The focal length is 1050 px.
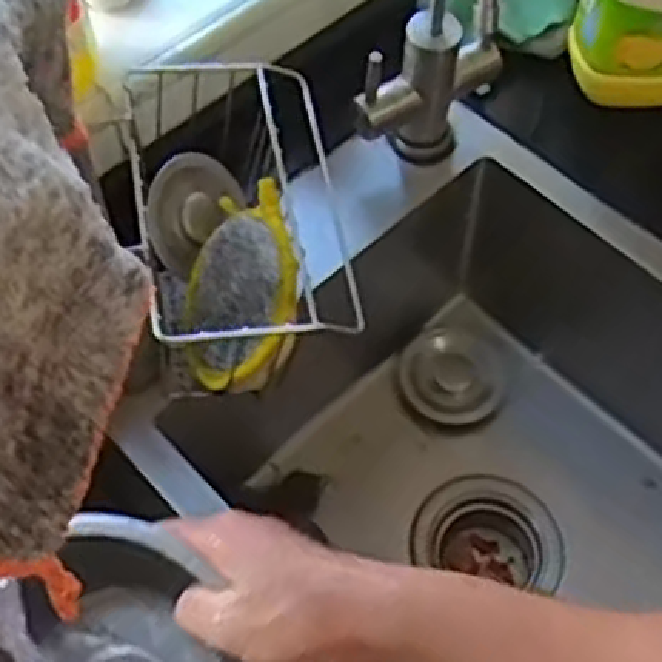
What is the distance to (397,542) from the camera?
82.7cm

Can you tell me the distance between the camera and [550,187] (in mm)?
728

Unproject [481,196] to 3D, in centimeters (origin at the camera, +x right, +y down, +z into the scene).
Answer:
(10.8, -9.8, 74.9)

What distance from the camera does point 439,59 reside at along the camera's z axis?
0.661 m

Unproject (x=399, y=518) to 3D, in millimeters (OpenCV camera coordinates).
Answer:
(53, 142, 829)

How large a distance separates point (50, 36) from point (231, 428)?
0.493 meters

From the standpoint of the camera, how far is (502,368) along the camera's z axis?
0.844 metres

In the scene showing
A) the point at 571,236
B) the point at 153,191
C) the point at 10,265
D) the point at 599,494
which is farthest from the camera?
the point at 599,494

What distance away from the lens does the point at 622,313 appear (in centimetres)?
72.1

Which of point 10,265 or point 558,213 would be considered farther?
point 558,213

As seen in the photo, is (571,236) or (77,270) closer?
(77,270)

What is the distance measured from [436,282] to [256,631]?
0.474 m

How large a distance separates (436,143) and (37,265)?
0.470 meters

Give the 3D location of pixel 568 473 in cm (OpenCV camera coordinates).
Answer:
(18.2, 10.7, 82.1)

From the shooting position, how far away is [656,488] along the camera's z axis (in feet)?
2.629

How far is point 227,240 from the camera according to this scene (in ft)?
2.040

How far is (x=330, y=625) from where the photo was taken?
45.0 cm

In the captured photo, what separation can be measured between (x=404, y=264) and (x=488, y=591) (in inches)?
18.13

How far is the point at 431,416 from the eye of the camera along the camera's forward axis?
0.832 meters

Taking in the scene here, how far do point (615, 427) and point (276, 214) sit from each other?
0.353m

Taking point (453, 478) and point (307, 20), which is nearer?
point (307, 20)

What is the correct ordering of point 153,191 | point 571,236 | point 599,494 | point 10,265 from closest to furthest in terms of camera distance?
point 10,265 < point 153,191 < point 571,236 < point 599,494

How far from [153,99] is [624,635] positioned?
0.418m
